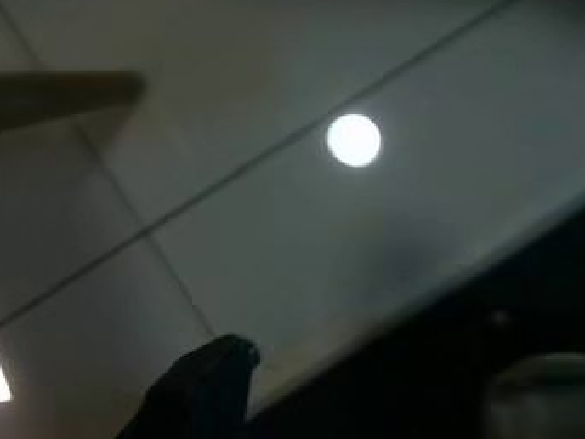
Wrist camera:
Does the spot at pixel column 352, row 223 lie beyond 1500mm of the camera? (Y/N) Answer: N.
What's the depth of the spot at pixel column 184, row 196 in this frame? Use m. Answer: Approximately 0.709m.
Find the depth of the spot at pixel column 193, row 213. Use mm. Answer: Approximately 708mm.
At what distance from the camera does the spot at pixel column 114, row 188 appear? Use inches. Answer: Approximately 28.3in.
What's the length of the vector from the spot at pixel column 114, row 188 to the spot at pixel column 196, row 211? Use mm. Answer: Approximately 84mm.
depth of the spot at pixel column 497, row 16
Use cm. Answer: Approximately 66.7cm.
